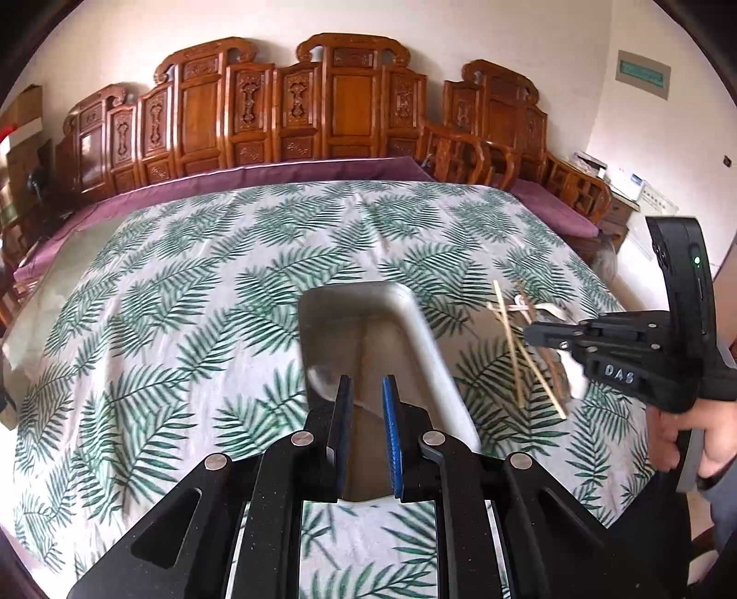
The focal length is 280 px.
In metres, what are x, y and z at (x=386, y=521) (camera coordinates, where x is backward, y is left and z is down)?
(-0.188, -0.015, 0.171)

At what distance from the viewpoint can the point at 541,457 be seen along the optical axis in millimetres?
228

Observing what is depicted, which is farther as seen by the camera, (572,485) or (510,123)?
(510,123)

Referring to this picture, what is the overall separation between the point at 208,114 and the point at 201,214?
872mm

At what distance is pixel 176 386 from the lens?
24.9 centimetres

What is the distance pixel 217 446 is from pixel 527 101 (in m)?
1.894

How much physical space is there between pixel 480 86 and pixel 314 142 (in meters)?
0.918

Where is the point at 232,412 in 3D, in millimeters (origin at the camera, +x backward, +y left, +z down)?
(-242, 132, 96)

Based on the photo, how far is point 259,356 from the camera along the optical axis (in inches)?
11.44

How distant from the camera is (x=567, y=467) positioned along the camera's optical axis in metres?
0.217

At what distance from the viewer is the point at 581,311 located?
1.306 ft

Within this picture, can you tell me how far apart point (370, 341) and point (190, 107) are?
4.523 ft

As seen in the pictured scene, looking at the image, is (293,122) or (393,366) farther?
(293,122)

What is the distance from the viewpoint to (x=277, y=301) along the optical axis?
34.9cm

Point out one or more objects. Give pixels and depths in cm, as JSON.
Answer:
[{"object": "grey oblong tray", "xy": [416, 337], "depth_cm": 29.5}]

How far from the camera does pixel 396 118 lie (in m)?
1.098

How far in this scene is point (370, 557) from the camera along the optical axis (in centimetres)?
16.4
